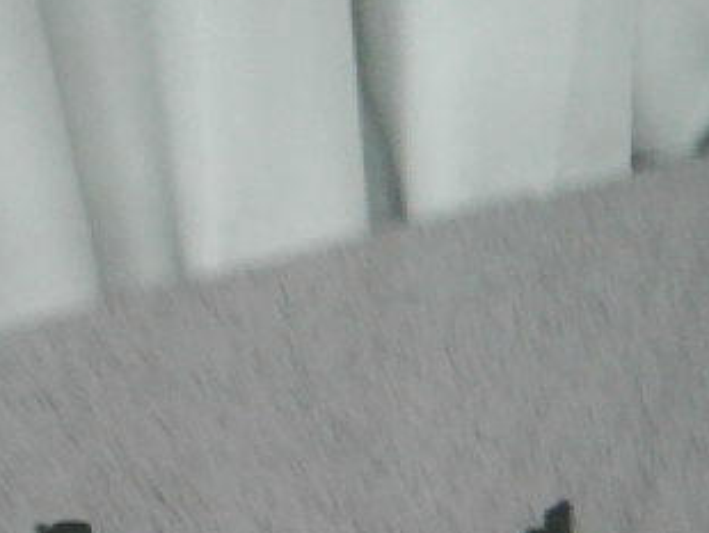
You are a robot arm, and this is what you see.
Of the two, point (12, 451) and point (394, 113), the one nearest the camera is point (12, 451).
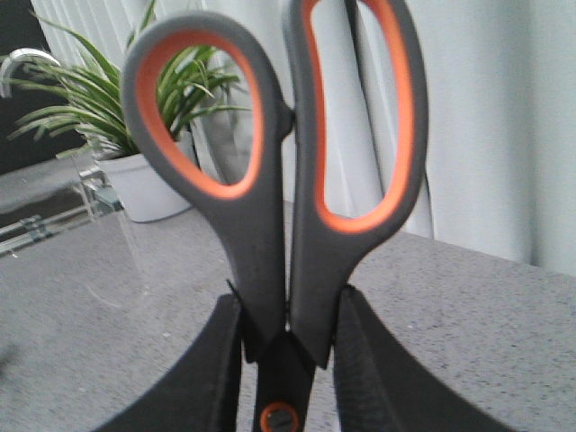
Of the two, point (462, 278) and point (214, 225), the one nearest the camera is point (214, 225).
